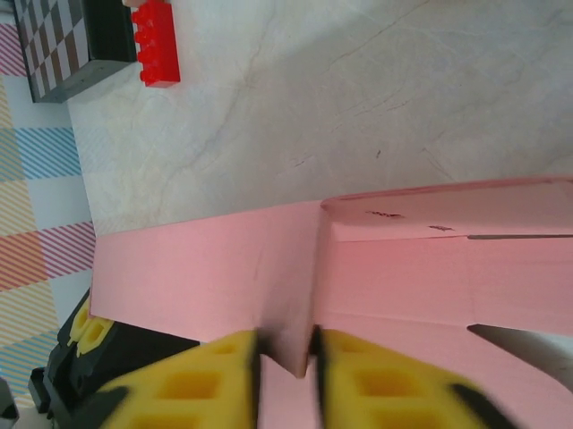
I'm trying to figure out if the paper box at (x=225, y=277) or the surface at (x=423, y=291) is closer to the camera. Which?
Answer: paper box at (x=225, y=277)
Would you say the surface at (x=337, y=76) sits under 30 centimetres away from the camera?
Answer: Yes.
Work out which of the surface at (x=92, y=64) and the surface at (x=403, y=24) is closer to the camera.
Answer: surface at (x=403, y=24)
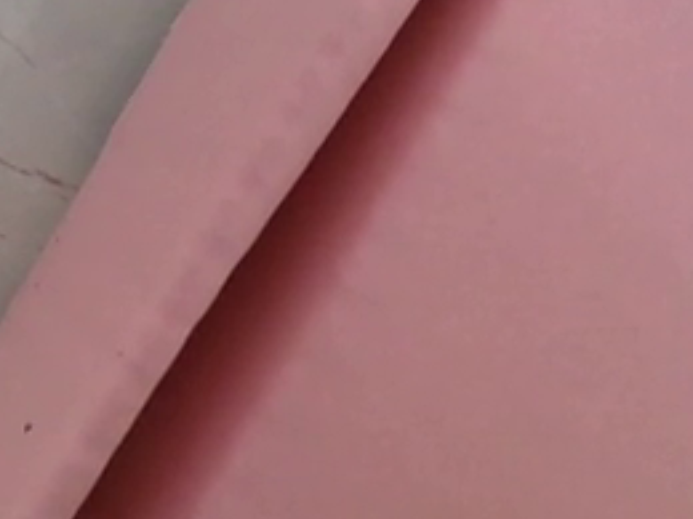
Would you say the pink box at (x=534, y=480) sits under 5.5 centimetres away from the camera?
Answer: No.
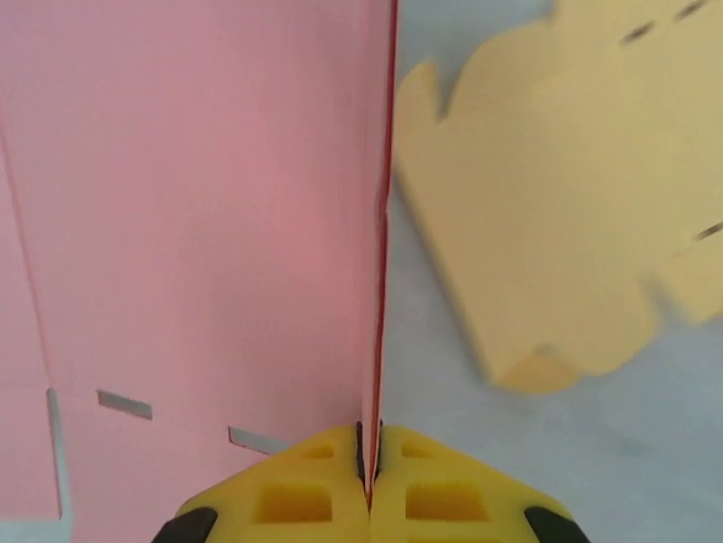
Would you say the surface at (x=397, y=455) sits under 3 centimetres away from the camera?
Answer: No.
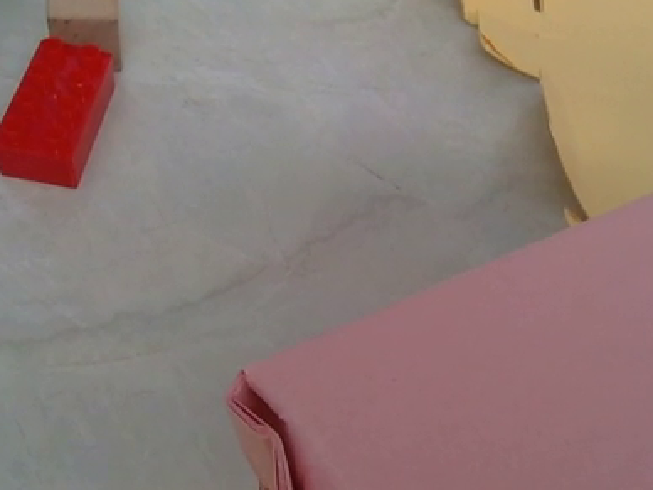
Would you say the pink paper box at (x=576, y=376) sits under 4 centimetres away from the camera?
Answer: No.
